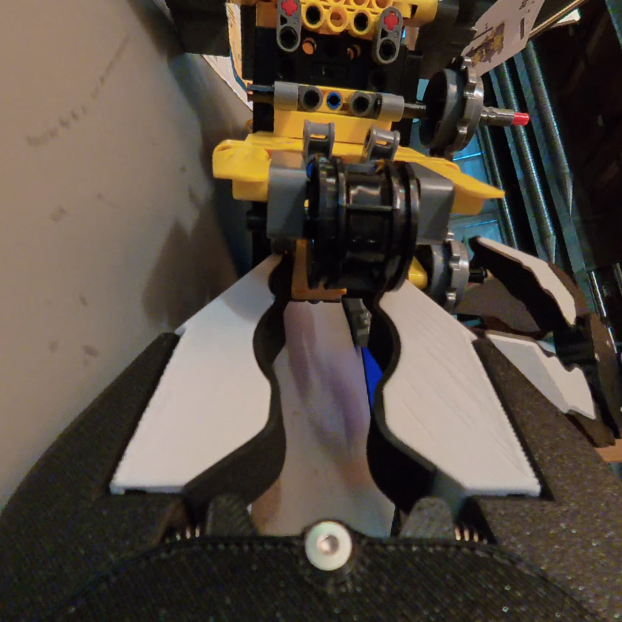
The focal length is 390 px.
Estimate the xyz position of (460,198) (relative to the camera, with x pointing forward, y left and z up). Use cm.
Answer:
(10.5, -4.2, 3.1)

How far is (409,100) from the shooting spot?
139mm

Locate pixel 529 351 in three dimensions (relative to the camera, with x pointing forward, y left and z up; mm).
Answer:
(165, -95, -17)

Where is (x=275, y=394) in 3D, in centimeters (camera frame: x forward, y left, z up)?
(8.1, 0.7, -1.7)

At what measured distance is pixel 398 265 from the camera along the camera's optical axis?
9.2 cm

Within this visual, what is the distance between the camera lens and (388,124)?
13.1 cm

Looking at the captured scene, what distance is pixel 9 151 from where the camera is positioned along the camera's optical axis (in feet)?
0.269

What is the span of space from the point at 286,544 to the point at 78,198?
90 millimetres

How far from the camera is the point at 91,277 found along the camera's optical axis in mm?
98

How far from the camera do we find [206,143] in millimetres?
172

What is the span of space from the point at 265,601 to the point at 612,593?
4.5 cm

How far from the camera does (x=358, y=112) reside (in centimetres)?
13.0

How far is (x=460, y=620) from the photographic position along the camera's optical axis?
0.150 ft

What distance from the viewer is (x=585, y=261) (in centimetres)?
427.7
